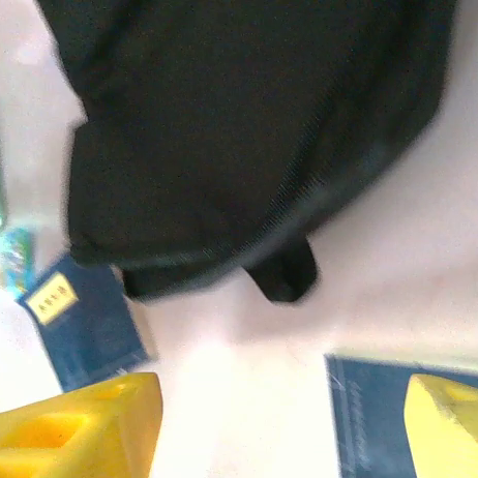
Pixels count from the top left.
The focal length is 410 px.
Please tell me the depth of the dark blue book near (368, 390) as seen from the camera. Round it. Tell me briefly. The dark blue book near (368, 390) sits about 9 inches away.
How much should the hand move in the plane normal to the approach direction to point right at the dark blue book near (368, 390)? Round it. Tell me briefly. Go 2 inches to the right and 4 inches down.
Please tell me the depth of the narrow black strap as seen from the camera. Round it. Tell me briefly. The narrow black strap sits about 10 inches away.
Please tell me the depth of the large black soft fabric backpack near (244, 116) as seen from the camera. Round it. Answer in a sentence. The large black soft fabric backpack sits about 9 inches away.
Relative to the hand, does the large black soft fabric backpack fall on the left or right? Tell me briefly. I'd say left.
